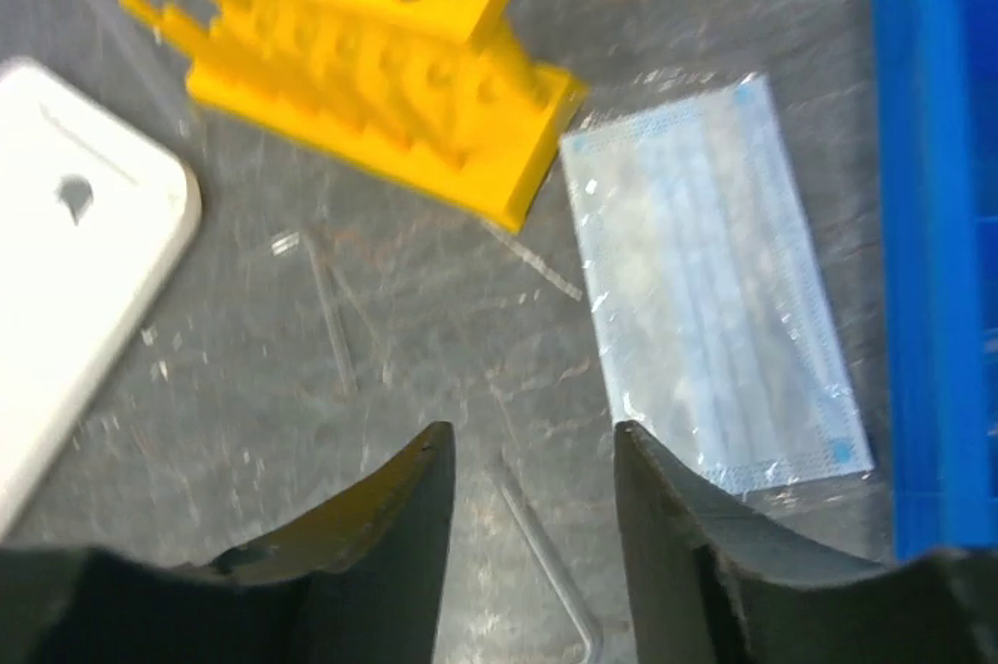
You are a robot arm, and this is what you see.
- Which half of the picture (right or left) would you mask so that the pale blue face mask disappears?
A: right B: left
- A
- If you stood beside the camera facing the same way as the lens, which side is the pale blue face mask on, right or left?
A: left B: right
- B
